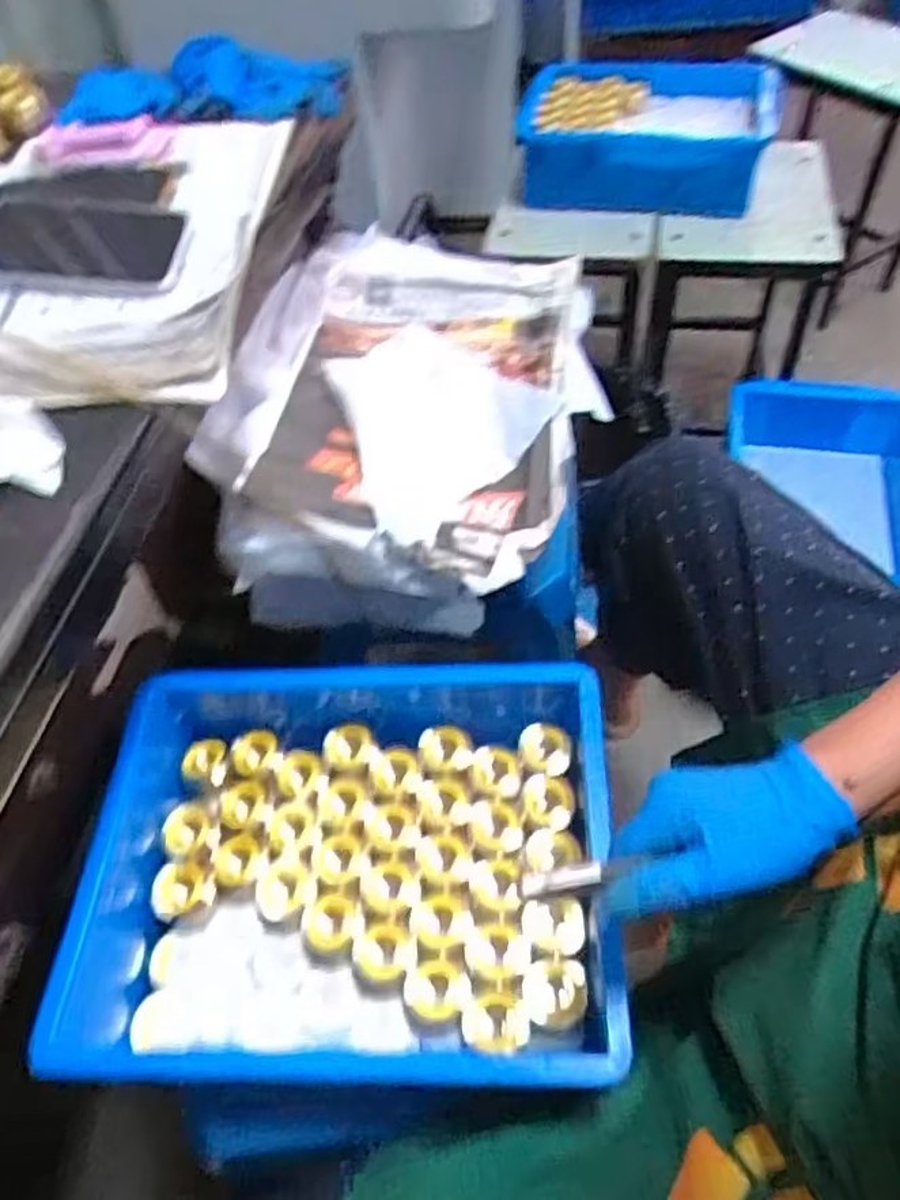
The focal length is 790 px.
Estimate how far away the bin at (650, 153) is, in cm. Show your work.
Edges: (515, 136), (776, 136)
Actual size ≈ 38.7 cm
Size in pixels = 776 - 515 = 261 px
Distance from the camera = focal length × actual size / size in pixels = 790 × 38.7 / 261 = 117.1 cm
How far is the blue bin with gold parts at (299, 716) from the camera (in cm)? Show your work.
Edges: (34, 1018), (630, 1014)
Actual size ≈ 41.9 cm
Size in pixels = √((630 - 34)² + (1018 - 1014)²) = 596 px
Distance from the camera = focal length × actual size / size in pixels = 790 × 41.9 / 596 = 55.5 cm
